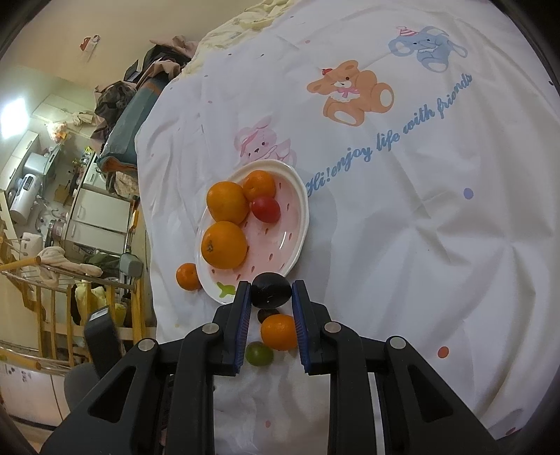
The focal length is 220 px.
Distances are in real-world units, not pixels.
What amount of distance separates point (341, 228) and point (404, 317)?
4.08 inches

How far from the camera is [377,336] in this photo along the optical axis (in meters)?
0.154

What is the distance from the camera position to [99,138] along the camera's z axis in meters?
0.645

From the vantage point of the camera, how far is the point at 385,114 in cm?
19.6

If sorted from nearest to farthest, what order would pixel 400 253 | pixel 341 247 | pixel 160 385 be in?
pixel 160 385, pixel 400 253, pixel 341 247

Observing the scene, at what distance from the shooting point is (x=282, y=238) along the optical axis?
0.258m

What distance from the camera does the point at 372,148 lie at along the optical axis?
202mm

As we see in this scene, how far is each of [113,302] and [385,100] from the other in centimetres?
185.5

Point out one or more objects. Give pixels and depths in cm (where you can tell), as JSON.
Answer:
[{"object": "wooden rail", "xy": [53, 290]}, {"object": "dark plum", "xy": [271, 290], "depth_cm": 12.2}, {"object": "white cloth", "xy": [420, 209], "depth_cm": 16.3}, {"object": "green fruit", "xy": [258, 352], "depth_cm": 21.5}]

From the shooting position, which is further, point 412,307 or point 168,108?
point 168,108

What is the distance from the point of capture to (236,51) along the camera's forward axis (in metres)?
0.473

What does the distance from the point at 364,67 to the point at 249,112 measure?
222 millimetres

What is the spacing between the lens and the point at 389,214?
0.595ft

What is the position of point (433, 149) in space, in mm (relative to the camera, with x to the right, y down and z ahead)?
(160, -83, 157)

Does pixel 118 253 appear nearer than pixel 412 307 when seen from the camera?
No

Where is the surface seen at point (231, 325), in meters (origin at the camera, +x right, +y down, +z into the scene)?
(-0.016, 0.037, 0.080)

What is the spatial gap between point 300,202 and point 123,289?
2331mm

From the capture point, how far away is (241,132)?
359 mm
